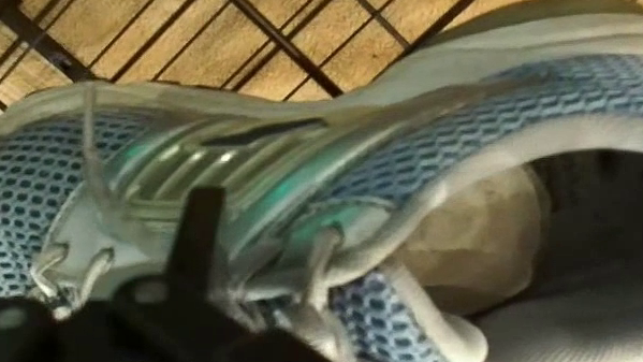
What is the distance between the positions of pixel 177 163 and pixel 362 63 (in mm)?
395

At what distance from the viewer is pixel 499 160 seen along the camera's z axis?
0.169m

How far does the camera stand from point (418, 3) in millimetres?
548

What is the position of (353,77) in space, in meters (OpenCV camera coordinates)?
(0.023, -0.076, 0.576)

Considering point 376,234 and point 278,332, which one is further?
point 376,234

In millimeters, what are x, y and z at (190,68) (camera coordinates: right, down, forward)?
(-96, -83, 570)

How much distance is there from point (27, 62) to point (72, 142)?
0.390m

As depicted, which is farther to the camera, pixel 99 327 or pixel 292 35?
pixel 292 35

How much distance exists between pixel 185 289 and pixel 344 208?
0.055 meters

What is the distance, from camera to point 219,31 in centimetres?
55.6

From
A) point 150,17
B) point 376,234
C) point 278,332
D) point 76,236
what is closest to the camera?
point 278,332

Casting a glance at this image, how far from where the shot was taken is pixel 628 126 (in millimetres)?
168

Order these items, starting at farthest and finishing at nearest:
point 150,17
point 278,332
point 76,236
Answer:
point 150,17, point 76,236, point 278,332

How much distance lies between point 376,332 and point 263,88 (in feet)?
1.425

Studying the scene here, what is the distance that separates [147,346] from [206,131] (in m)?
0.094

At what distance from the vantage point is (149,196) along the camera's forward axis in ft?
0.615

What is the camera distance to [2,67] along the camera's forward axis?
560 millimetres

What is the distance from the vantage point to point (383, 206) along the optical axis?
16.4 centimetres

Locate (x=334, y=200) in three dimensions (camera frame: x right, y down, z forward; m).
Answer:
(0.003, 0.004, 0.167)

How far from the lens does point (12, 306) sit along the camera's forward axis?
0.108m

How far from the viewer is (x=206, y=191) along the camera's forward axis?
149mm

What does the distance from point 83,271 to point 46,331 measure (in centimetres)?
8.7
